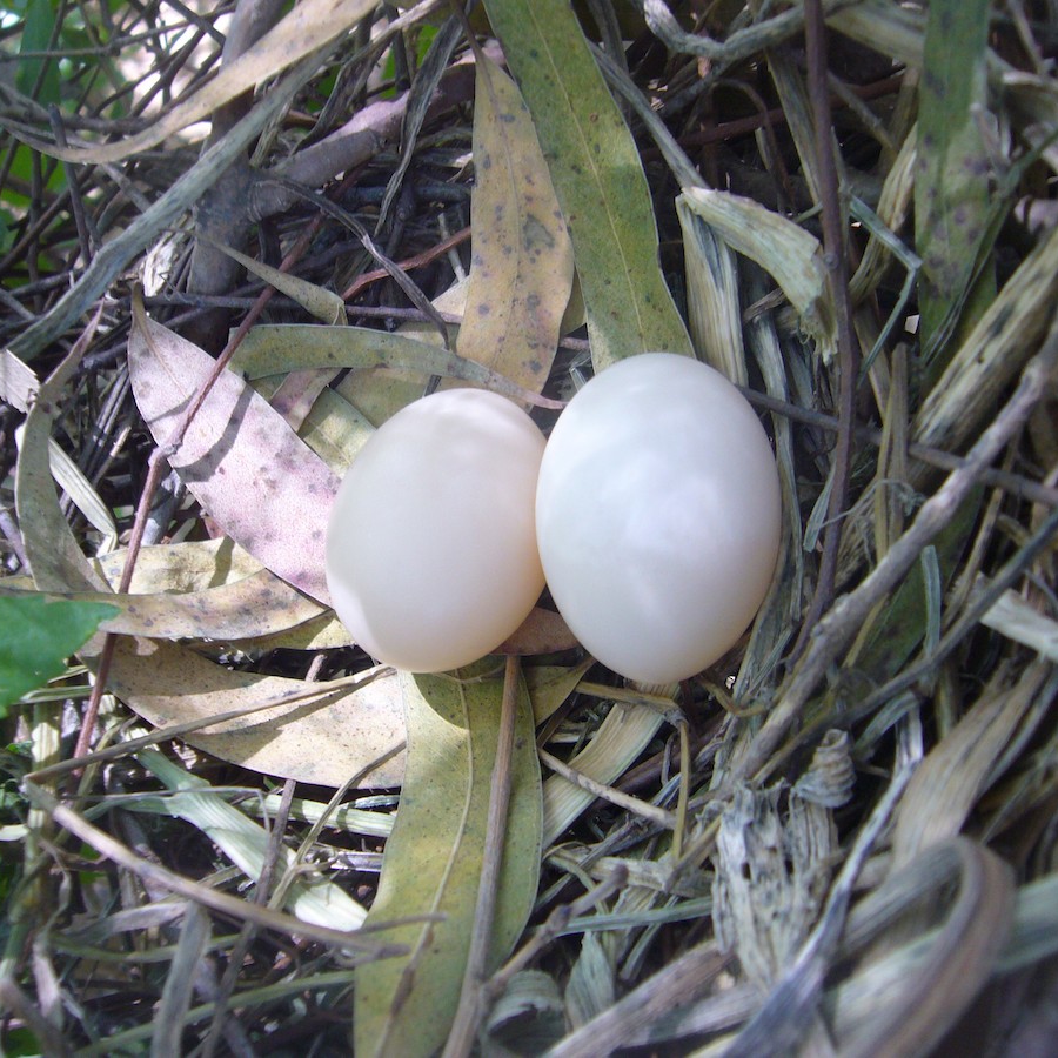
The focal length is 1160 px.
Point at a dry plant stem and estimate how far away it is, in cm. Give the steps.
Position in the image: (153, 484)
Opposite edges: (73, 755), (314, 226)
Apparent size = √((314 - 73)² + (755 - 226)²) = 581 px
True size ≈ 6.7 cm
Depth = focal length · true size / apparent size = 1160 · 6.7 / 581 = 13.4 cm
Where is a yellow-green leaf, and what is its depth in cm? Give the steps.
Position in the image: (511, 240)
Opposite edges: (495, 65), (520, 383)
Apparent size = √((520 - 495)² + (383 - 65)²) = 319 px
True size ≈ 3.7 cm
Depth = focal length · true size / apparent size = 1160 · 3.7 / 319 = 13.5 cm
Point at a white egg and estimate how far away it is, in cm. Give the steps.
Position in the image: (658, 516)
Opposite edges: (658, 353), (658, 680)
Apparent size = 680 - 353 = 327 px
True size ≈ 3.1 cm
Depth = focal length · true size / apparent size = 1160 · 3.1 / 327 = 11.0 cm
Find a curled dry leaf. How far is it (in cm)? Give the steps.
Position in the image: (236, 454)
Opposite edges: (132, 308), (327, 595)
Apparent size = √((327 - 132)² + (595 - 308)²) = 347 px
True size ≈ 4.1 cm
Depth = focal length · true size / apparent size = 1160 · 4.1 / 347 = 13.7 cm
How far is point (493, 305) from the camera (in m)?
0.13
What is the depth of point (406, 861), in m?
0.12
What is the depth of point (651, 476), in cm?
11.0
